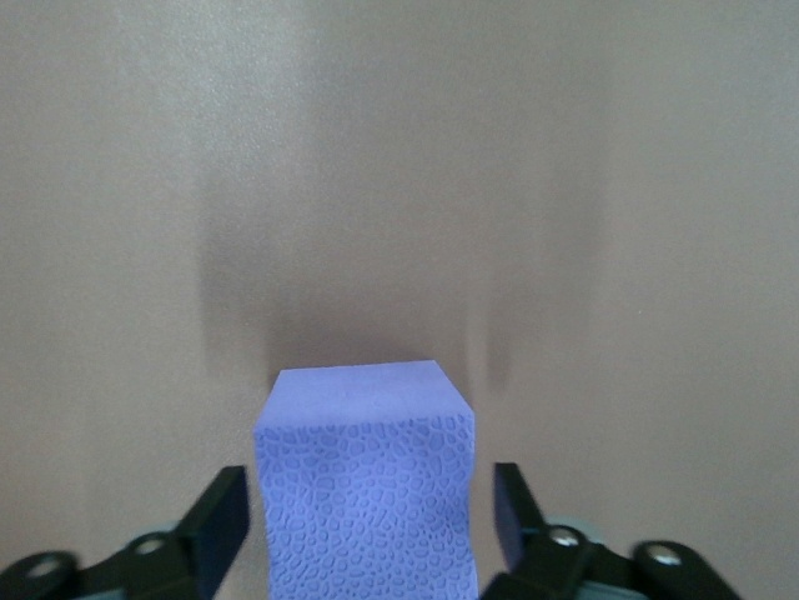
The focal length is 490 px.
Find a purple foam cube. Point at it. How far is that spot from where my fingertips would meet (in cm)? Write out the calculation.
Where the fingertips would meet: pixel (370, 478), depth ≈ 16.4 cm
Purple foam cube: pixel (365, 449), depth ≈ 12.8 cm
Forward = object depth − fingertip depth = 12.8 − 16.4 = -3.6 cm
Right of the fingertips ≈ 0.1 cm
Down from the fingertips ≈ -2.1 cm
Distance = √(forward² + right² + down²) = √((-3.6)² + 0.1² + (-2.1)²) = 4.2 cm
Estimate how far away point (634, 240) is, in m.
0.19
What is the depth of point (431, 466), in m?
0.13
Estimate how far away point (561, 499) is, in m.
0.21
